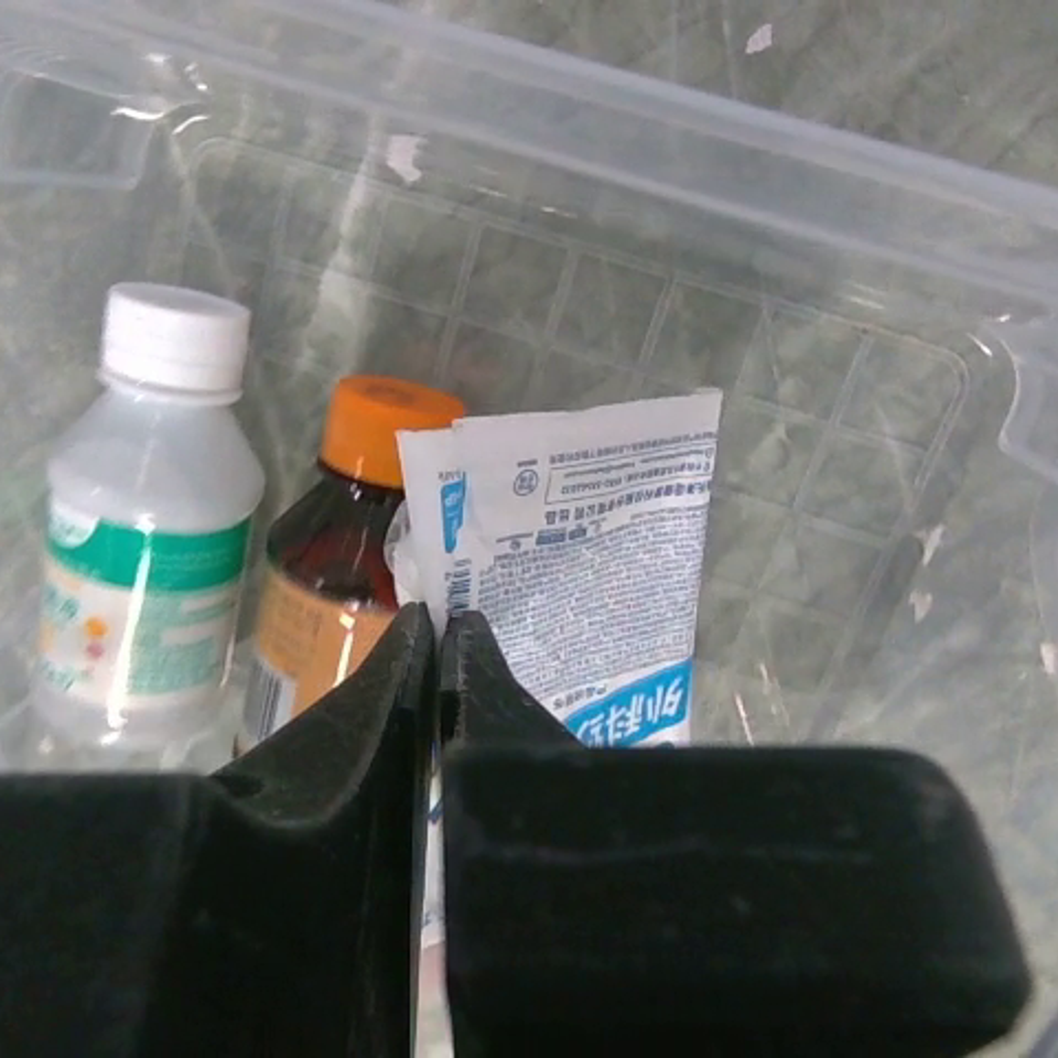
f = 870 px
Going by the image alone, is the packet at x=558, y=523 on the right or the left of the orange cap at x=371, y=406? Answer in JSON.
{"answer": "right"}
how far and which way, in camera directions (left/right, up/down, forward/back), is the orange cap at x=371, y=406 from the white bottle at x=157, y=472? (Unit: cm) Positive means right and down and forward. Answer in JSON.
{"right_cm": 4.4, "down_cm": -1.3, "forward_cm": -0.2}
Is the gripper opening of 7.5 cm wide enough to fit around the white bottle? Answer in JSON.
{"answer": true}
